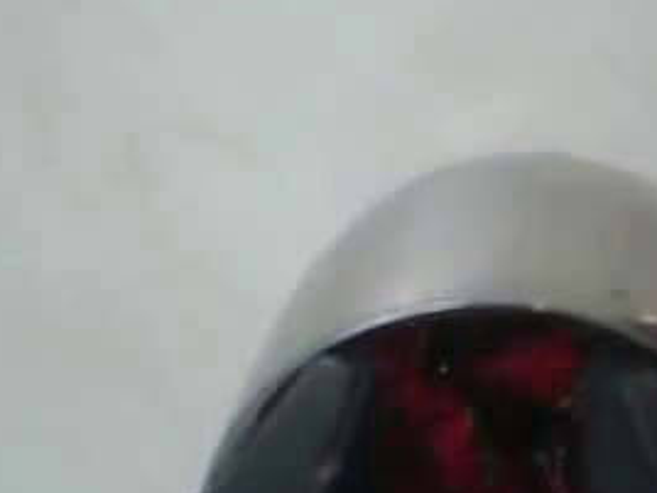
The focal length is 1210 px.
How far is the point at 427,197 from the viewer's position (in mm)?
202

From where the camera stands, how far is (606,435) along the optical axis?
4.06 inches

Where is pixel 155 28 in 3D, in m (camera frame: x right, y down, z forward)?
(-0.029, -0.037, 0.209)

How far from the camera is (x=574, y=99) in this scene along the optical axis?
0.194m

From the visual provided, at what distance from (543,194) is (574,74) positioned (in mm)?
20

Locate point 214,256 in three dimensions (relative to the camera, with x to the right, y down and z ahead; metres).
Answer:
(-0.020, 0.001, 0.217)

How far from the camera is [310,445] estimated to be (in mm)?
98

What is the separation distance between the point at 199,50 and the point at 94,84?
0.020 m

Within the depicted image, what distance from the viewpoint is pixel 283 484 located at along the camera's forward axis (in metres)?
0.093

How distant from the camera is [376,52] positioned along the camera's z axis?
200 mm

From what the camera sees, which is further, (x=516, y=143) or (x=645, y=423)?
(x=516, y=143)

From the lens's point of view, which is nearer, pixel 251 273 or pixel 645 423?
pixel 645 423

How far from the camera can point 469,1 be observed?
0.638 ft

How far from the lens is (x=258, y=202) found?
21.3cm

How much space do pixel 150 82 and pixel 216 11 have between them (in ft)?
0.057

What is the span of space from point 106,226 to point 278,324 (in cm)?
3.5

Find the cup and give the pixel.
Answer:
[530, 226]
